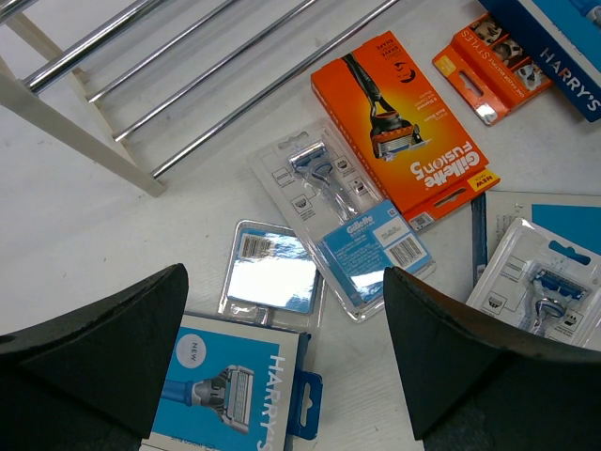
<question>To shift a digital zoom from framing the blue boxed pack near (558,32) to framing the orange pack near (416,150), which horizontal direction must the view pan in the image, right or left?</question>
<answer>Left</answer>
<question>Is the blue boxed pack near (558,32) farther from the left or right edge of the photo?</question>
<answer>Left</answer>
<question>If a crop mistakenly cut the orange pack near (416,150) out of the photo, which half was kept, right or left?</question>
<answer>Left</answer>
